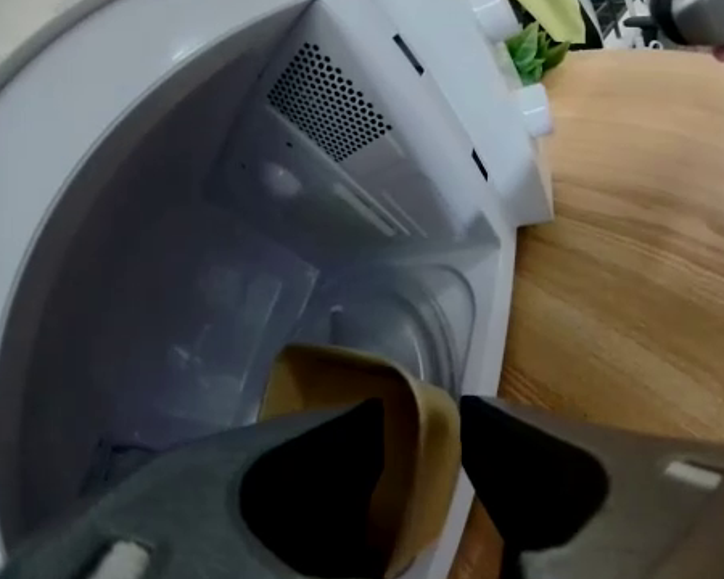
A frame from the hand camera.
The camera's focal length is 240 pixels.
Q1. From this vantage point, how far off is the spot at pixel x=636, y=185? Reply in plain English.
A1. I'd estimate 11.6 centimeters.

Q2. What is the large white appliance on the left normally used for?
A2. Heating food

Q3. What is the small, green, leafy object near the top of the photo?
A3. A plant

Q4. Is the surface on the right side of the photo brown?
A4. Yes, it is brown.

